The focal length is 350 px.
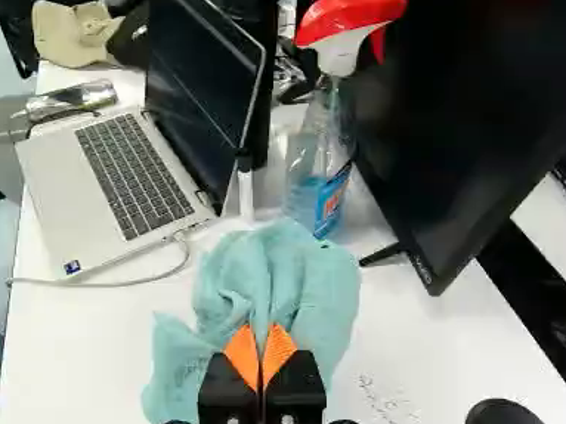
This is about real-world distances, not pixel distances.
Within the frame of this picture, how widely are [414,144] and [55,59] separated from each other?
76.4cm

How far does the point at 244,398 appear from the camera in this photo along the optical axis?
118mm

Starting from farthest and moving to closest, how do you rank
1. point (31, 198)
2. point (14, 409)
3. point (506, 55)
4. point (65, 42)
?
point (65, 42)
point (31, 198)
point (14, 409)
point (506, 55)

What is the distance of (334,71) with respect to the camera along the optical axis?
0.357 meters

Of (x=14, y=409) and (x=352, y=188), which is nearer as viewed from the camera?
(x=14, y=409)

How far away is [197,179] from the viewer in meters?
0.548

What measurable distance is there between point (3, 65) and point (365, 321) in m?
2.899

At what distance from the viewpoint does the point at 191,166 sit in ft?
1.826

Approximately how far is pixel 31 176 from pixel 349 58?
48.8cm

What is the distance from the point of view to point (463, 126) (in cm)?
33.0

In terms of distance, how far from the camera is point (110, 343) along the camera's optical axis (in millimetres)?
376

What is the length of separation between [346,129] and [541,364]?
342mm

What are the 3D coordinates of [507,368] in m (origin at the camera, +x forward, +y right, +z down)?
(0.387, 0.253, 0.176)

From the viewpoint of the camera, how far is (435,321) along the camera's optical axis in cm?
42.4

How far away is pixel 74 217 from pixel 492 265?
0.580 meters

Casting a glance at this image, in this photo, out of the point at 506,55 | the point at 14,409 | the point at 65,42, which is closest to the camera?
the point at 506,55

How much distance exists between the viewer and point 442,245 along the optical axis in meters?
0.372

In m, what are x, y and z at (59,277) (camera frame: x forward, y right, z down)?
(0.421, -0.282, 0.080)

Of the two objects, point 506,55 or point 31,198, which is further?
point 31,198

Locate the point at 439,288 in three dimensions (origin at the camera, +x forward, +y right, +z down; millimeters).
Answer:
(386, 169, 84)

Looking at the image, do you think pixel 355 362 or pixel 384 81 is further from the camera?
pixel 384 81

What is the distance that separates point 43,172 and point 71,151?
0.190 ft

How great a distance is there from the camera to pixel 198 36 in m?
0.490
